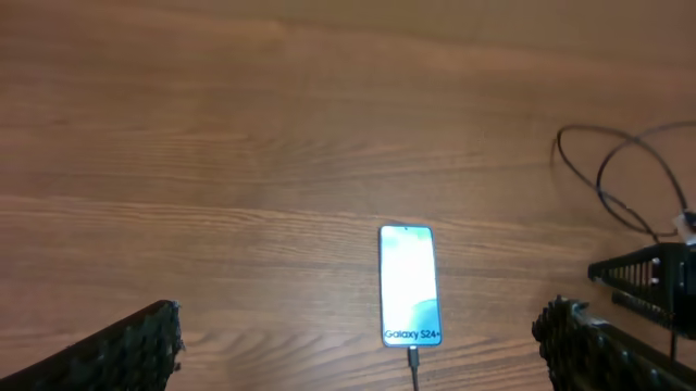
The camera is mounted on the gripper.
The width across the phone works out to eight centimetres.
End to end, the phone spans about sixteen centimetres.
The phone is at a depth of forty-five centimetres.
